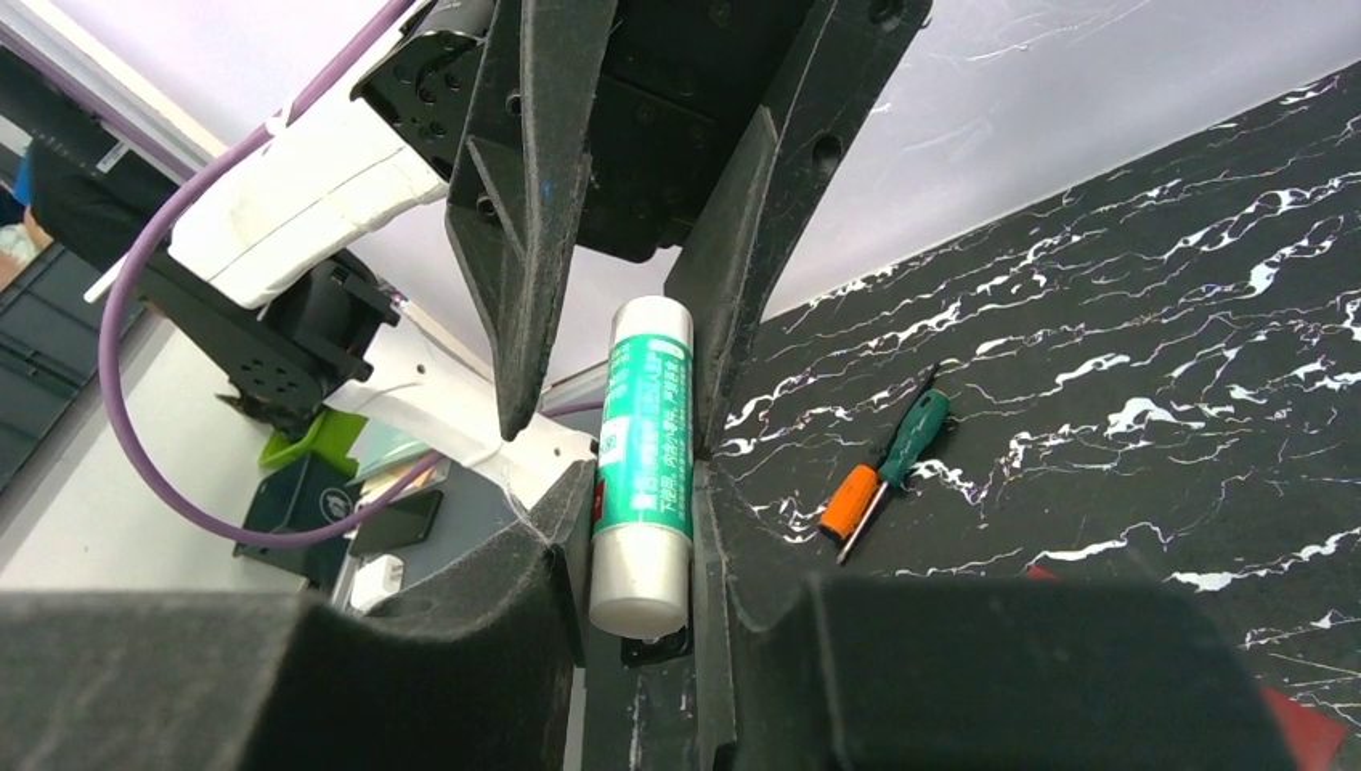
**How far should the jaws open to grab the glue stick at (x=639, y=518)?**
1.8 centimeters

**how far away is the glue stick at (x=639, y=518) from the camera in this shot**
12.6 centimeters

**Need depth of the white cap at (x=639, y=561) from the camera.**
12.0 centimeters

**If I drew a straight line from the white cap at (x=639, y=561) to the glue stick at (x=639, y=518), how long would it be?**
0.9 centimeters

